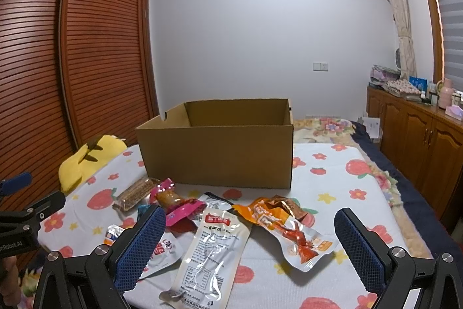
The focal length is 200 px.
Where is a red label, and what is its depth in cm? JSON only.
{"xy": [217, 219], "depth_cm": 28.0}
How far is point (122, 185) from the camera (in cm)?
39.4
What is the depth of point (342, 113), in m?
2.199
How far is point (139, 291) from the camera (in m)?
0.173
